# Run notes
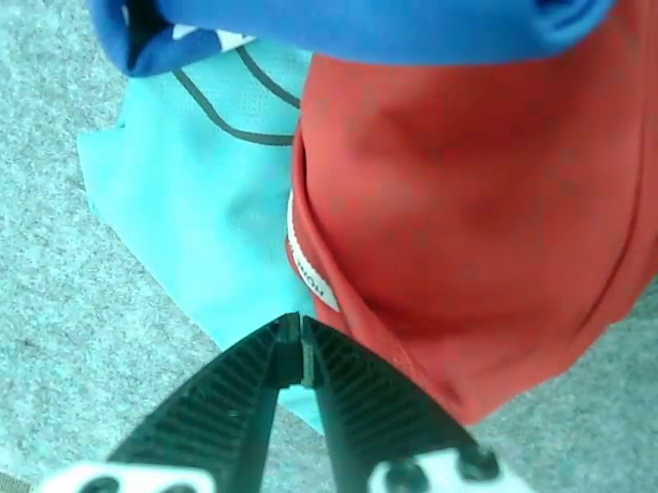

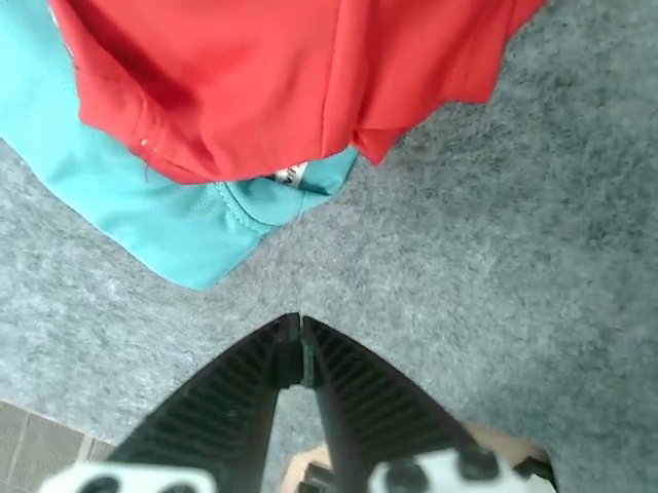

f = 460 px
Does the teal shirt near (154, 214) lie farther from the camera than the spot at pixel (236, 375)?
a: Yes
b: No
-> a
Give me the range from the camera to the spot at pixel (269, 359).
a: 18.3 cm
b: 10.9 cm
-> b
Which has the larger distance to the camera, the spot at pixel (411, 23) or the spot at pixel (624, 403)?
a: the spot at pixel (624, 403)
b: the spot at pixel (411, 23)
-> a
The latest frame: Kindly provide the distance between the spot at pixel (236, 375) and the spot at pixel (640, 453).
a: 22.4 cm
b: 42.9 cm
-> a
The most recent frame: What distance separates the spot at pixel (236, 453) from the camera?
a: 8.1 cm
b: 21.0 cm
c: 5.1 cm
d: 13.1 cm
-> a
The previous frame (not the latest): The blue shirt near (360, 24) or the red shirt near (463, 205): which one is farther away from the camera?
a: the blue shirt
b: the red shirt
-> b
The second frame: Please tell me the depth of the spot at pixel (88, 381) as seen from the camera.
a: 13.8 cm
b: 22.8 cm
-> b
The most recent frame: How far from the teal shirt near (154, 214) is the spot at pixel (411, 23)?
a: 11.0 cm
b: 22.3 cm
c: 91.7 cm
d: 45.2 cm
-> a
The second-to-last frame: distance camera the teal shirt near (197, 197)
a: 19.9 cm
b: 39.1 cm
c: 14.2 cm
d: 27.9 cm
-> c
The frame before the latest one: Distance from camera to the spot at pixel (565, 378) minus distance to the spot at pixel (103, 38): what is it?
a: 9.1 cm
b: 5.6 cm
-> a
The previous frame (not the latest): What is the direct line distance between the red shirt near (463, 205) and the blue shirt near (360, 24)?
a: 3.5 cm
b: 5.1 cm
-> b
